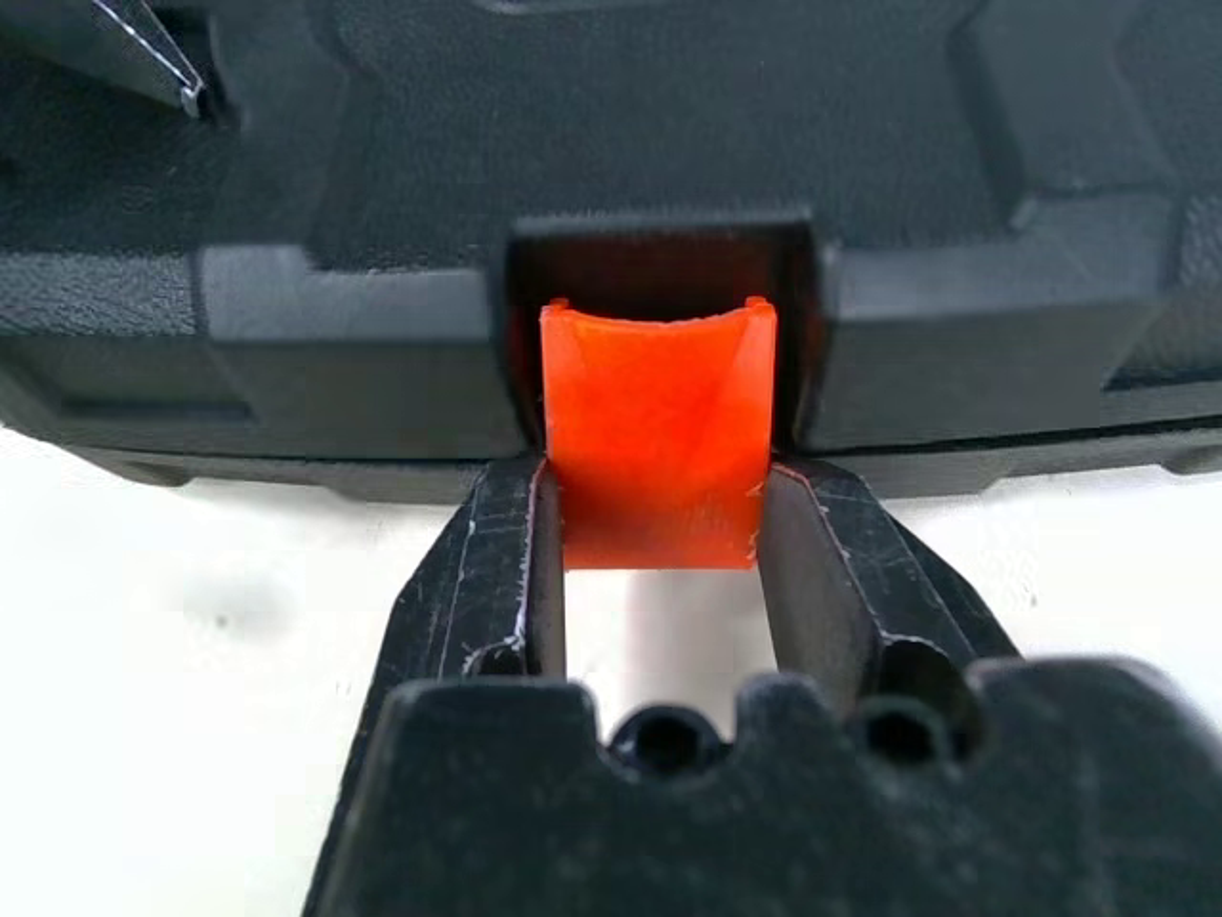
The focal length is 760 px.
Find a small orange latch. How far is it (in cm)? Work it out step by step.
Position in the image: (655, 405)
Endpoints: (548, 435), (769, 433)
Span in the image = √((769 - 548)² + (435 - 433)²) = 221 px
Actual span ≈ 2.9 cm
Distance = focal length · actual span / span in the image = 760 · 2.9 / 221 = 10.0 cm
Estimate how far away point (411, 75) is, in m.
0.10
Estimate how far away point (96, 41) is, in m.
0.10
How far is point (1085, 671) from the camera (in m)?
0.06
